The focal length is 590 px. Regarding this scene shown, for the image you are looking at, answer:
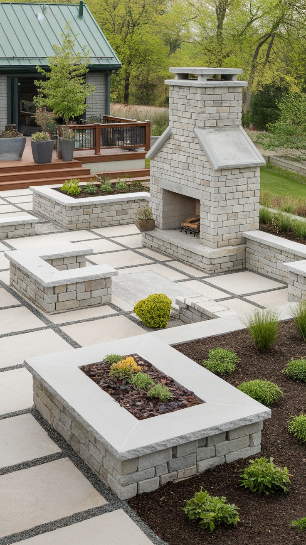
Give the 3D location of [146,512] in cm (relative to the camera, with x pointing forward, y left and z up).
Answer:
(435, 5, -177)

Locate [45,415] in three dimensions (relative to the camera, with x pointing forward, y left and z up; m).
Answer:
(5.80, 1.05, -1.41)

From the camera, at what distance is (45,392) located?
5.73m

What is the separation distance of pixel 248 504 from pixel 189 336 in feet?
8.98

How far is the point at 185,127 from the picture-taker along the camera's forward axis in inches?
429

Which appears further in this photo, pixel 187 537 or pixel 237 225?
pixel 237 225

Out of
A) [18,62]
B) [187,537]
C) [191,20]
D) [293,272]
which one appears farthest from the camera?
[191,20]

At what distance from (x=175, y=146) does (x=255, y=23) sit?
26.3 meters

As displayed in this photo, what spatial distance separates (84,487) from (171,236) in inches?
291

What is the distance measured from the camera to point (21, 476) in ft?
16.1

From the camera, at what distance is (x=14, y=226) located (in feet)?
41.9

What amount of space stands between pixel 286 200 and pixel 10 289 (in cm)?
697

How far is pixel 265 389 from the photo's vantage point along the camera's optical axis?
564 centimetres

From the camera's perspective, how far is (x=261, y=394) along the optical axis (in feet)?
18.3

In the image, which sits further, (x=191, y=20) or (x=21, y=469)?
(x=191, y=20)

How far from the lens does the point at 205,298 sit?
28.1 feet

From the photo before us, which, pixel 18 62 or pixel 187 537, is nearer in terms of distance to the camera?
pixel 187 537

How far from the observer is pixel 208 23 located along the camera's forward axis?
1406 inches

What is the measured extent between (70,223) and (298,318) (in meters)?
7.62

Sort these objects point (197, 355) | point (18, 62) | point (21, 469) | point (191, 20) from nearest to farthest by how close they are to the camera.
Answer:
point (21, 469) → point (197, 355) → point (18, 62) → point (191, 20)

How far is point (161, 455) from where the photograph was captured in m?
4.53

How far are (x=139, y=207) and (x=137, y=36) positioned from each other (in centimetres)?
3100

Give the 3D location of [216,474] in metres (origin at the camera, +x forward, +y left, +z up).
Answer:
(4.74, -0.51, -1.63)
